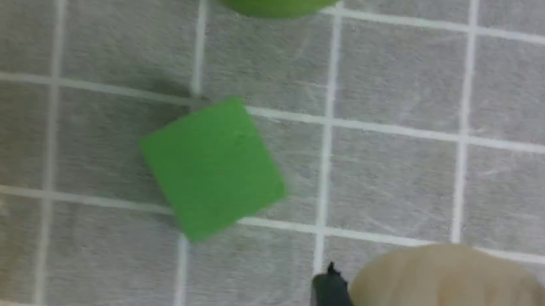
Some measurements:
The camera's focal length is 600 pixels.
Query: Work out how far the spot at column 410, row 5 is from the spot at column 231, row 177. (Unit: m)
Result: 0.099 metres.
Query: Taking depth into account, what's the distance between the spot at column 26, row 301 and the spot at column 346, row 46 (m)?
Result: 0.146 metres.
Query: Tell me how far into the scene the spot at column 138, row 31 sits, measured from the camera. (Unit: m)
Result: 0.214 metres.
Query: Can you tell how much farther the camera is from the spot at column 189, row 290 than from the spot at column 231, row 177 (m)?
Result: 0.030 metres.
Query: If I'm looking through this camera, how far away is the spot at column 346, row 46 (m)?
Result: 0.223 metres.
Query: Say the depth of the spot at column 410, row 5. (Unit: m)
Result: 0.227 metres.
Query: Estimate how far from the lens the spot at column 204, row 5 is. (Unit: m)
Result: 0.218 metres.
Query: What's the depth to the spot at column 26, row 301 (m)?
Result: 0.203 metres.
